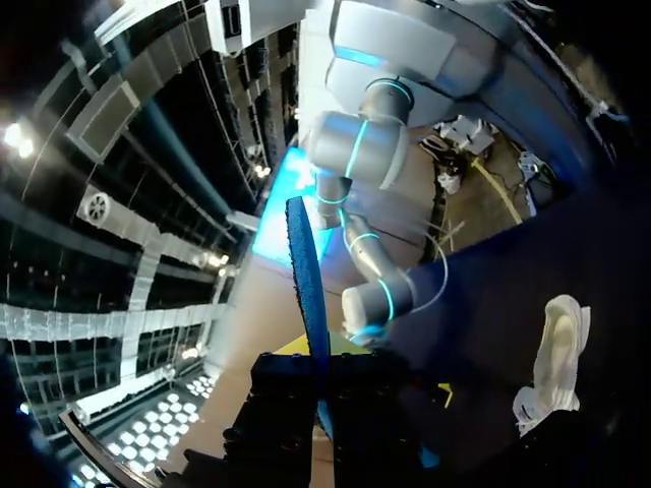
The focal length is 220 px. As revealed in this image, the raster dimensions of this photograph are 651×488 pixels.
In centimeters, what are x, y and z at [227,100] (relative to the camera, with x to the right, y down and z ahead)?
(-224.2, -346.1, 374.8)

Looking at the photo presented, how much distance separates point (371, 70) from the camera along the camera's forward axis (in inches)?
14.91

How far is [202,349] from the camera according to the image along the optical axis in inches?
233.46

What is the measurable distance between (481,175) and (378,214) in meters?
1.222

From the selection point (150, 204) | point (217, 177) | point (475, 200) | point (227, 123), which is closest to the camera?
point (475, 200)

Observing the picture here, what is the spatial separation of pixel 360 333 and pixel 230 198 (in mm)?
6181

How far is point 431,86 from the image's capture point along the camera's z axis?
0.363 metres

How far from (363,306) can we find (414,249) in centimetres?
209.9

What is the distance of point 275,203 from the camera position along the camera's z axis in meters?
1.858

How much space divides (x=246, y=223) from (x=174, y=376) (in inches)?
217.57

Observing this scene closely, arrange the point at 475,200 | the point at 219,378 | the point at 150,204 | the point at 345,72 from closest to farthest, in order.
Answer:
the point at 345,72, the point at 475,200, the point at 219,378, the point at 150,204

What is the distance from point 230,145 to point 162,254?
3.168m

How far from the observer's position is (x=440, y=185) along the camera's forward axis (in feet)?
7.949

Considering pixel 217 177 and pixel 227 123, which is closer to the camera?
pixel 227 123

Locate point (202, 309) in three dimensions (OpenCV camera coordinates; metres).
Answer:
(-3.703, 1.859, 5.671)

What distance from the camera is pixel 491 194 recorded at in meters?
1.407

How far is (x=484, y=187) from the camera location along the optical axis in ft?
5.023

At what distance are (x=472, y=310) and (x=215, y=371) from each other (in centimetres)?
777.3

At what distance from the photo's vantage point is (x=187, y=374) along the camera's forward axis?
5.087 m

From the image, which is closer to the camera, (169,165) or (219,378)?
(219,378)

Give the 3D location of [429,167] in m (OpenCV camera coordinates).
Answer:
(1.473, -1.137, 2.582)

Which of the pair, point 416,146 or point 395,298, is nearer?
point 395,298

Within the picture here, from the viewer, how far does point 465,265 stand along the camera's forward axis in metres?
0.593
